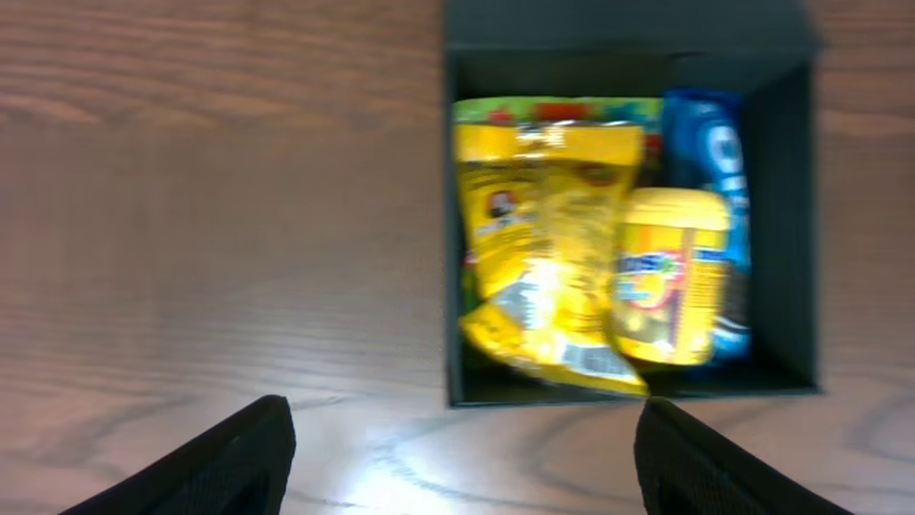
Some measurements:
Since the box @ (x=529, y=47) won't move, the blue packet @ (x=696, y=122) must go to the left in the image to meet it.
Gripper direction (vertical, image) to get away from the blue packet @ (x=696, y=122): down.
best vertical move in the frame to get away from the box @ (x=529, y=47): down
